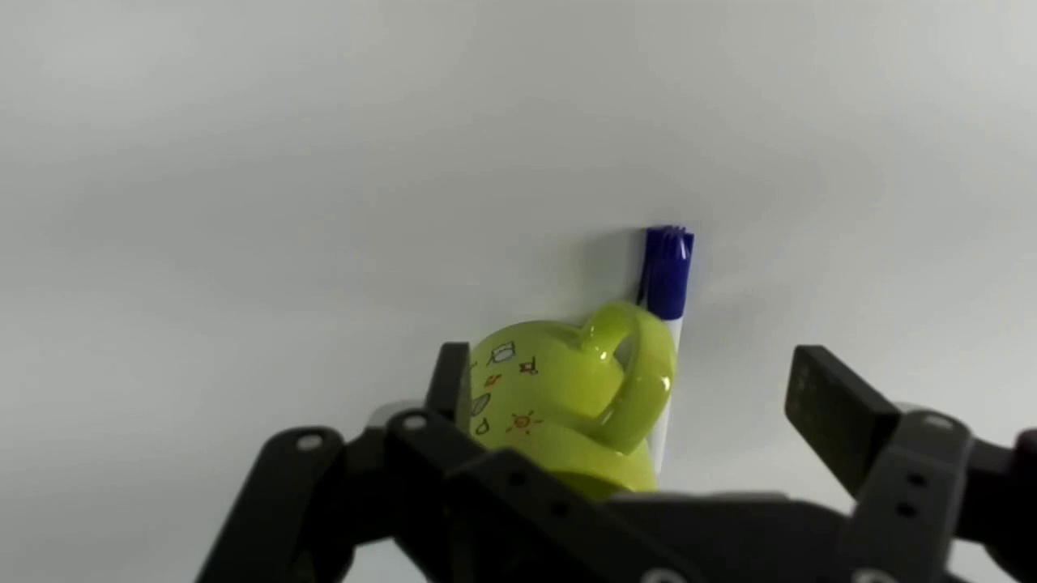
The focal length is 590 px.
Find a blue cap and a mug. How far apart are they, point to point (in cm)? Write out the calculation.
Blue cap: at (667, 241), depth ≈ 24.5 cm
Mug: at (567, 407), depth ≈ 21.5 cm
Offset across the image ≈ 7.6 cm
Depth offset = 24.5 − 21.5 = 3.0 cm
Total distance = √(offset across the image² + depth offset²) = √(7.6² + 3.0²) = 8.2 cm
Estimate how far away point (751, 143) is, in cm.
23.5
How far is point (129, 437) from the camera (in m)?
0.309
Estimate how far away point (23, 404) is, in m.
0.300
